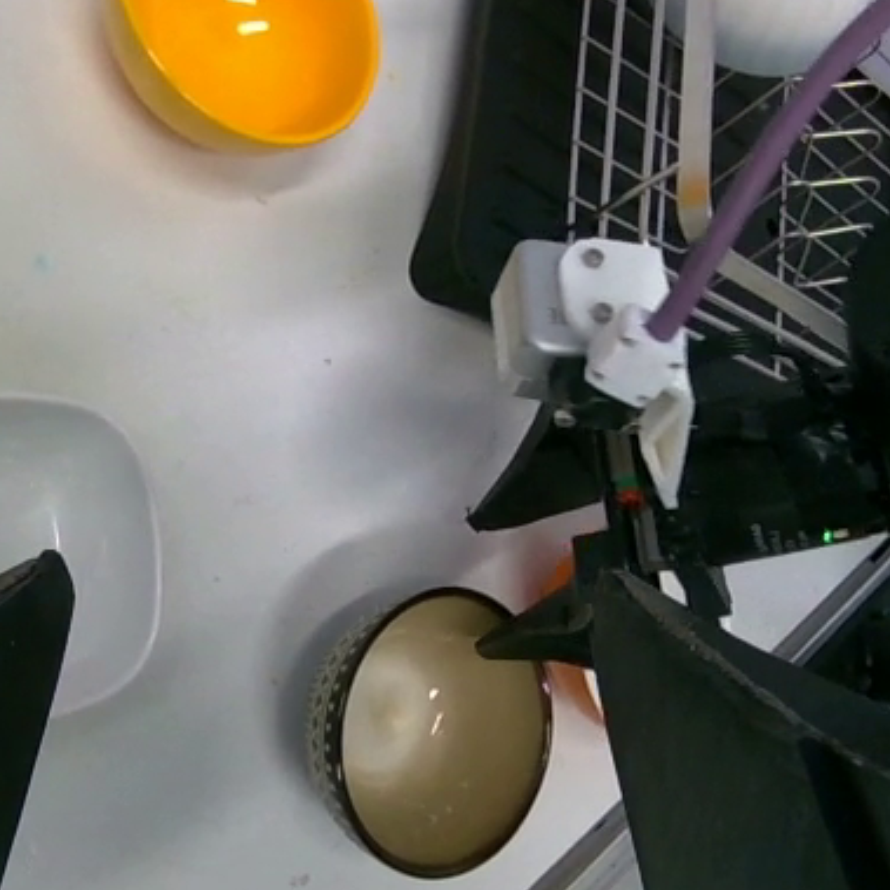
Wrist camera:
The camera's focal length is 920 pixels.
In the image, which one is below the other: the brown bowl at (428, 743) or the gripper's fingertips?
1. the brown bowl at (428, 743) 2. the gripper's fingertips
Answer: 1.
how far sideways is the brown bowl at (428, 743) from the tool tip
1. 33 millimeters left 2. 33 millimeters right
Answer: 2.
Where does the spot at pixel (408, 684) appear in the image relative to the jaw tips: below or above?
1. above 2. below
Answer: 2.
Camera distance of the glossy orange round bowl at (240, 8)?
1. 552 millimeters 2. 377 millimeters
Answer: 2.
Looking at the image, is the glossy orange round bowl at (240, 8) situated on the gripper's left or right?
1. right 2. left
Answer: 2.
